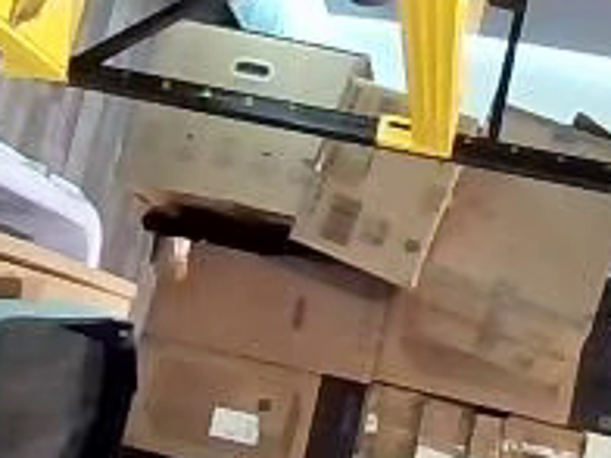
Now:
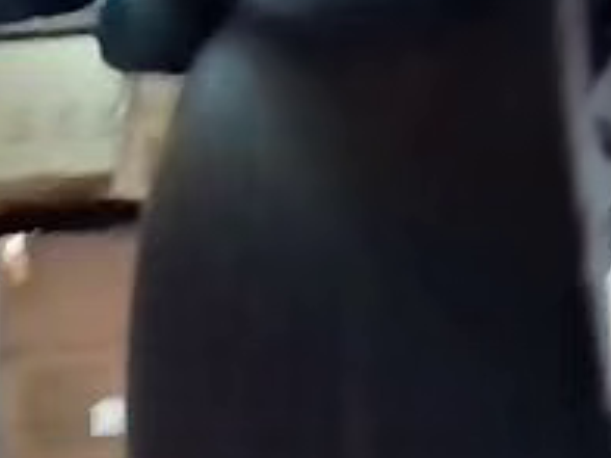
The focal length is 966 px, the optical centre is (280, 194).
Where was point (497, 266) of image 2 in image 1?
on the gripper
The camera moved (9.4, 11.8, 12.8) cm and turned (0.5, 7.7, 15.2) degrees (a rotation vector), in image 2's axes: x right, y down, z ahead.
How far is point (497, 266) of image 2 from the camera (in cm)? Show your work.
Same point in image 1: it moves with the camera, so can't triangulate
Estimated depth ~ 6.6 cm
